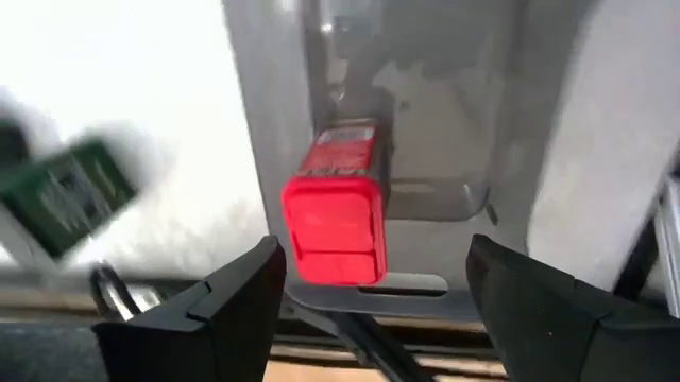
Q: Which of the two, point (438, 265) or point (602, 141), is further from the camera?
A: point (438, 265)
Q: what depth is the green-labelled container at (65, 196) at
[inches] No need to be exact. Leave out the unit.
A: 9
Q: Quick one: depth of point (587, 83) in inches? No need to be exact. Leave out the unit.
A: 8
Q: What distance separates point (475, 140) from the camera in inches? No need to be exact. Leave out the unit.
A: 9
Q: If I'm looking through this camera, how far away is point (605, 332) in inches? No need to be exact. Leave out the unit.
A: 2
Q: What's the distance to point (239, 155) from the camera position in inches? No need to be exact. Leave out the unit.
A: 10
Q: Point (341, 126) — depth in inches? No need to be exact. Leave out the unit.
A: 9
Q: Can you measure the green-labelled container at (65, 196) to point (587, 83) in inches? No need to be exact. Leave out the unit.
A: 14
